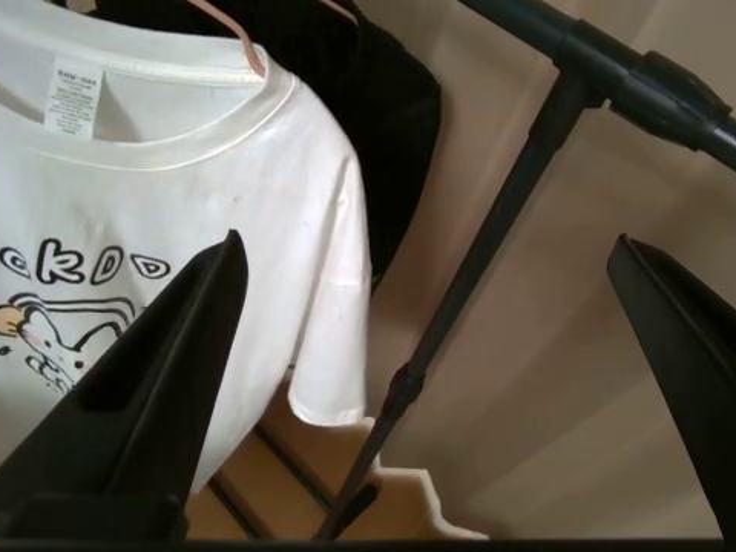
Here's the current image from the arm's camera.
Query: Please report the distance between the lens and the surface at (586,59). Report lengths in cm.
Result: 24.7 cm
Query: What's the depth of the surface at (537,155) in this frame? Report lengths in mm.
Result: 296 mm
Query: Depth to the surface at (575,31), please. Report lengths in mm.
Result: 248 mm
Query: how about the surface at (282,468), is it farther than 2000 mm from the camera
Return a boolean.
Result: false
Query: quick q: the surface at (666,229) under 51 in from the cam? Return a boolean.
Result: true
